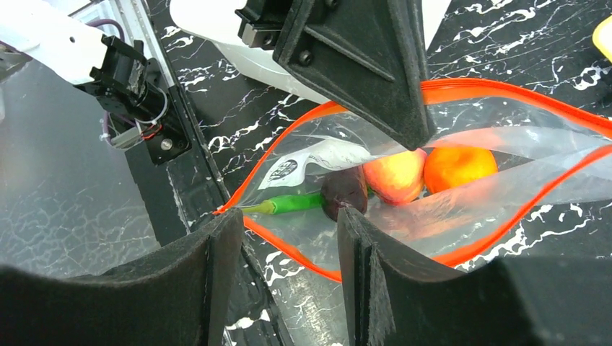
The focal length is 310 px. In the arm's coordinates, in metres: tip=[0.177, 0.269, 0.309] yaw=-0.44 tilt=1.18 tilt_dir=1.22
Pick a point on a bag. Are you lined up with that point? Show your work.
Bag: pixel (545, 138)
Going straight down, the gripper lands at: (338, 250)
Offset right in the picture ≈ 0.119 m
Offset up in the picture ≈ 0.029 m
Picture right, in the arm's axes = (cos(yaw), sin(yaw)) = (cos(-0.44), sin(-0.44)) = (0.905, -0.426)
Picture up, in the arm's axes = (-sin(yaw), cos(yaw)) = (0.426, 0.905)
Move = offset right × picture right + offset up × picture up = 0.119 × (0.905, -0.426) + 0.029 × (0.426, 0.905) = (0.120, -0.024) m
New position = tip + move = (0.177, 0.269) + (0.120, -0.024) = (0.297, 0.245) m
Distance to move = √(0.120² + (-0.024)²) = 0.122 m
Lined up (within 0.02 m)? 0.122 ≥ 0.02, so no
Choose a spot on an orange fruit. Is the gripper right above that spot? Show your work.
Orange fruit: pixel (457, 165)
Going straight down, the gripper lands at: (338, 250)
Offset right in the picture ≈ 0.131 m
Offset up in the picture ≈ 0.072 m
Picture right, in the arm's axes = (cos(yaw), sin(yaw)) = (cos(-0.44), sin(-0.44)) = (0.905, -0.426)
Picture up, in the arm's axes = (-sin(yaw), cos(yaw)) = (0.426, 0.905)
Move = offset right × picture right + offset up × picture up = 0.131 × (0.905, -0.426) + 0.072 × (0.426, 0.905) = (0.149, 0.009) m
New position = tip + move = (0.177, 0.269) + (0.149, 0.009) = (0.326, 0.278) m
Distance to move = √(0.149² + 0.009²) = 0.149 m
Lined up (within 0.02 m)? 0.149 ≥ 0.02, so no
